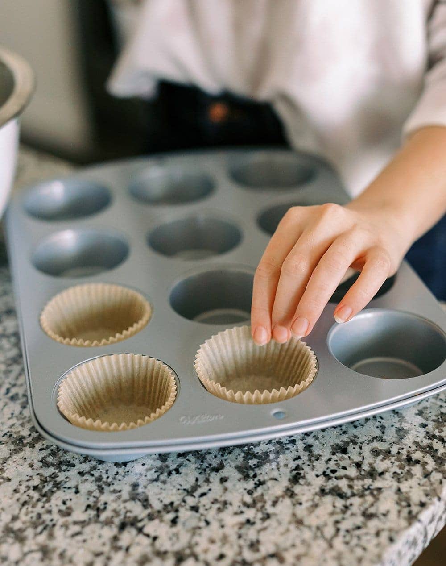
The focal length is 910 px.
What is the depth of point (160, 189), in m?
0.714
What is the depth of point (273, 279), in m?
0.502
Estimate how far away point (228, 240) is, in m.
0.642
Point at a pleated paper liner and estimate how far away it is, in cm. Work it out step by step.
Position in the image: (253, 368)
Endpoints: (195, 363), (316, 372)
Span in pixels = √((316 − 195)² + (372 − 363)²) = 121 px
True span ≈ 6.9 cm
Depth = focal length × true span ÷ span in pixels = 910 × 6.9 ÷ 121 = 51.9 cm
